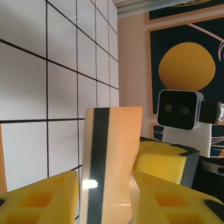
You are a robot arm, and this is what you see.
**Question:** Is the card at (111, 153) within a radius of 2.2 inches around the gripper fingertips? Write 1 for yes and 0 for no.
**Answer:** 1

